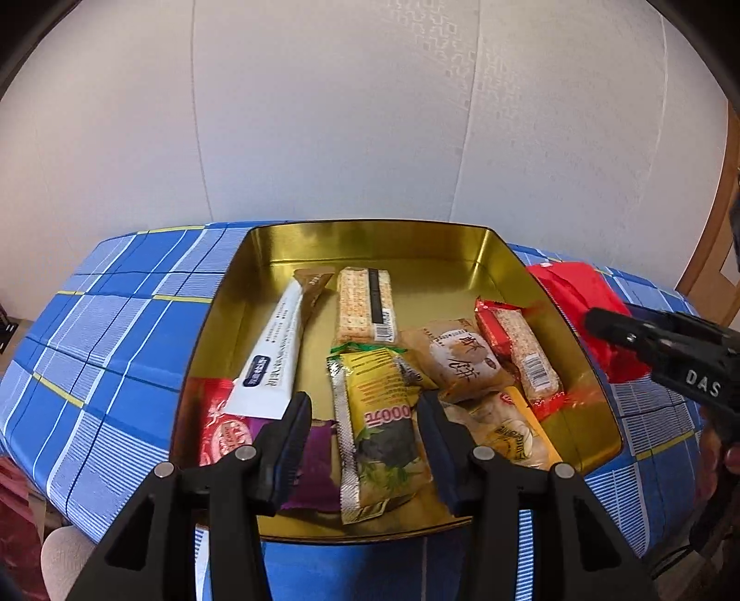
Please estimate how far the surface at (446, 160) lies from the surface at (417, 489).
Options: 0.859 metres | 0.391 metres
0.391 metres
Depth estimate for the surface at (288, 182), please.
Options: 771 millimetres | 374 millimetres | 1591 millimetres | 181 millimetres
374 millimetres
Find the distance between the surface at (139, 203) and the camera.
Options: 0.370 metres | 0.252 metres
0.370 metres
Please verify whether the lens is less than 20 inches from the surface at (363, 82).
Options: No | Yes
Yes
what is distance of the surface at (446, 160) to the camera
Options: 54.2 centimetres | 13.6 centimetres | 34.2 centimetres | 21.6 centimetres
34.2 centimetres
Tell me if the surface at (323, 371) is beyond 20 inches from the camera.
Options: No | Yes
No
